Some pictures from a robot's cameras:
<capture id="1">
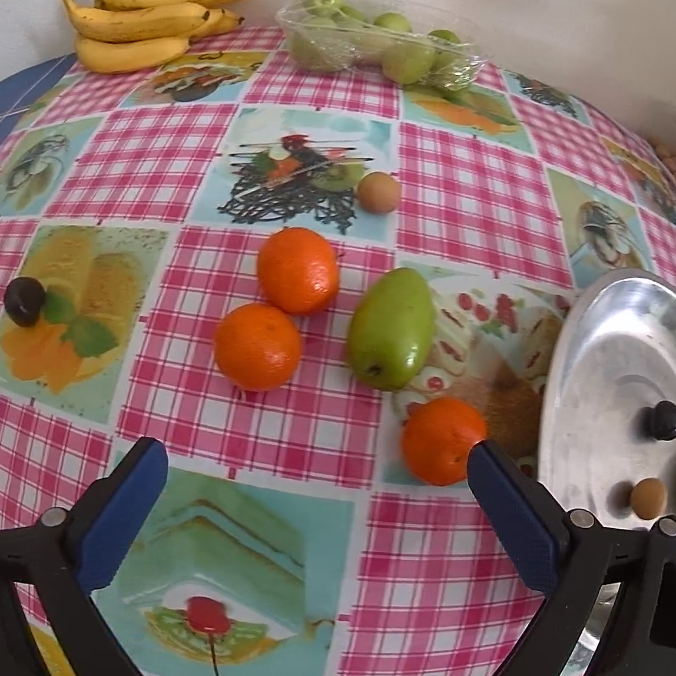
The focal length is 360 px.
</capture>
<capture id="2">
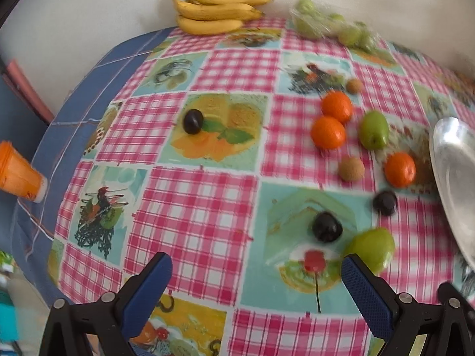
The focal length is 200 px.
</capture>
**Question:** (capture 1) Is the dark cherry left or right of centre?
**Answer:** left

